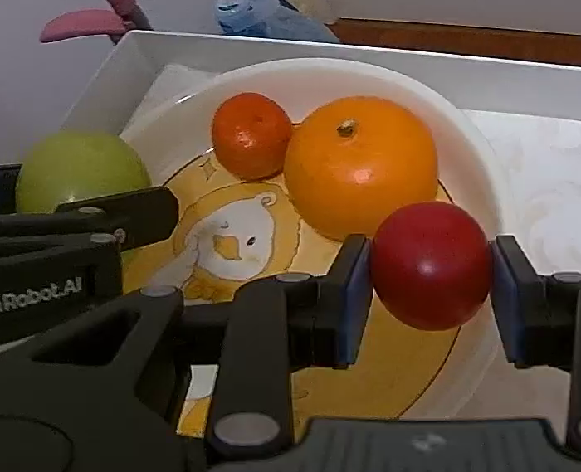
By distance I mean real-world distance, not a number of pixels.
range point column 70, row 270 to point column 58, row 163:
7.2cm.
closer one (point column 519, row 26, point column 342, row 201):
Point column 342, row 201.
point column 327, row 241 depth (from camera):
26.3cm.
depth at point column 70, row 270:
14.6cm.
